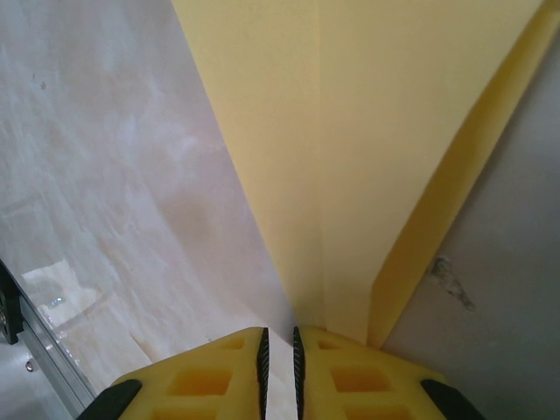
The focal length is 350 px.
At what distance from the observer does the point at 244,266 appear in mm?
101

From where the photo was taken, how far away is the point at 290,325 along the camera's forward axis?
96mm

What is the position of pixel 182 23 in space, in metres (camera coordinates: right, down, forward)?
(-0.027, -0.052, 0.093)

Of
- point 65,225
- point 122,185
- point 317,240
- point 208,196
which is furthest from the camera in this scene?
point 65,225

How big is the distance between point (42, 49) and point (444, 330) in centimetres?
18.2

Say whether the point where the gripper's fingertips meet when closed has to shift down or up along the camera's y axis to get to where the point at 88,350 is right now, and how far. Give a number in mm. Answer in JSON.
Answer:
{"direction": "down", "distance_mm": 47}

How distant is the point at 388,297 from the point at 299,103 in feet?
0.15

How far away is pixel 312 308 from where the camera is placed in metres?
0.09

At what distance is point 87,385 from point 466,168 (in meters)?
0.26

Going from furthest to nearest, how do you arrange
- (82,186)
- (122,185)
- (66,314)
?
1. (66,314)
2. (82,186)
3. (122,185)

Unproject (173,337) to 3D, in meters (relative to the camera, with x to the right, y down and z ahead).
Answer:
(-0.043, 0.050, 0.137)

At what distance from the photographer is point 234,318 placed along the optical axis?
110mm

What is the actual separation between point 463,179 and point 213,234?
71 mm

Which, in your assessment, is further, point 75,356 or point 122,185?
point 75,356

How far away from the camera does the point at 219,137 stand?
0.311 ft

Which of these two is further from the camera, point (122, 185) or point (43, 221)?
point (43, 221)

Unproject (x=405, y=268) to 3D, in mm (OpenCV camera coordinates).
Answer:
(26, 11, 71)

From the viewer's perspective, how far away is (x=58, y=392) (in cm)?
27.5

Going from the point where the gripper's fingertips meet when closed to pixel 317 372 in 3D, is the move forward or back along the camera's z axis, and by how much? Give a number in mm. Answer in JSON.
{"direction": "back", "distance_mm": 26}

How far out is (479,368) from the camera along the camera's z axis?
6.7cm

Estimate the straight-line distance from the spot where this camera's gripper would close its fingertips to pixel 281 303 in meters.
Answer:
0.01

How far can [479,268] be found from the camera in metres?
0.06

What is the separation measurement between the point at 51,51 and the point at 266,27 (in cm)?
11.6

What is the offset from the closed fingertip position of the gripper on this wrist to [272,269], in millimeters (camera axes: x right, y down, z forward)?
(-3, -20, 1)

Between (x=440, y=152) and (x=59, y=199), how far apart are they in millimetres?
182

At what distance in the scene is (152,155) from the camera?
4.56 inches

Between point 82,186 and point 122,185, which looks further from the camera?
point 82,186
